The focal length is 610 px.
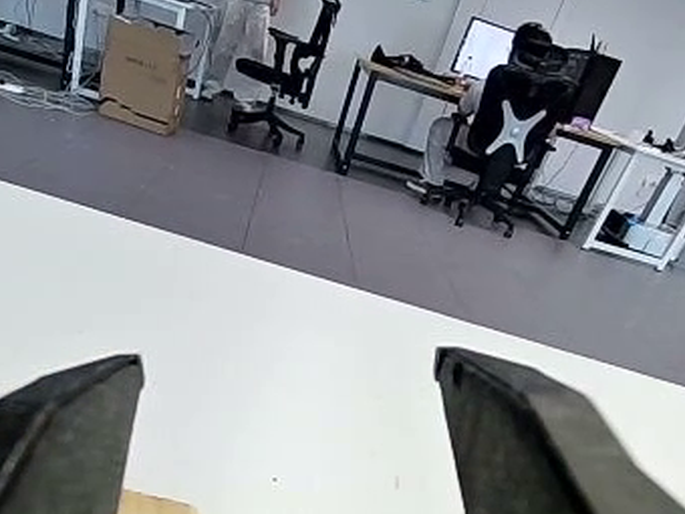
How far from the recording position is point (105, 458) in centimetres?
8.3

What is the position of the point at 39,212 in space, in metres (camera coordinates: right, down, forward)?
(-0.182, -0.026, 0.360)

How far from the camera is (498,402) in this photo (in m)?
0.077

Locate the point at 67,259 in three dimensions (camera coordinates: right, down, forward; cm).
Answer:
(-14.8, 0.1, 32.3)

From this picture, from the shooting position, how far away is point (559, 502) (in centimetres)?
6.1

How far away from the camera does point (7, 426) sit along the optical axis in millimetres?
66

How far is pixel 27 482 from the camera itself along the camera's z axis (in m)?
0.061

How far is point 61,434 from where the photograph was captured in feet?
0.229

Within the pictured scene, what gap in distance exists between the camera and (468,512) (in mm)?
87

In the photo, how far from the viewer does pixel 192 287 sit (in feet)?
1.101

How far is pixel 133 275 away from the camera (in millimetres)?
329

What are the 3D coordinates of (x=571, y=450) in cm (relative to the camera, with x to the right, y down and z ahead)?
(2.4, 2.0, 6.5)
